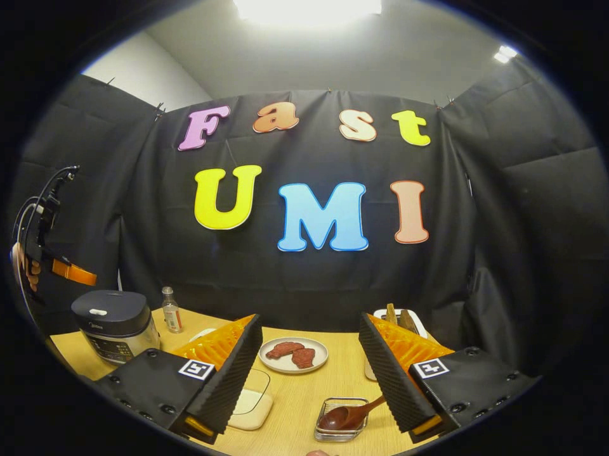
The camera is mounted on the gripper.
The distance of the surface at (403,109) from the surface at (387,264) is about 1012 mm.
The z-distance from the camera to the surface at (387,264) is 770 mm.
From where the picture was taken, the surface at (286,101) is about 879 mm away.
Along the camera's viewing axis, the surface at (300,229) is 797 mm out.
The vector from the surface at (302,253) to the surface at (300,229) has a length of 108 mm.
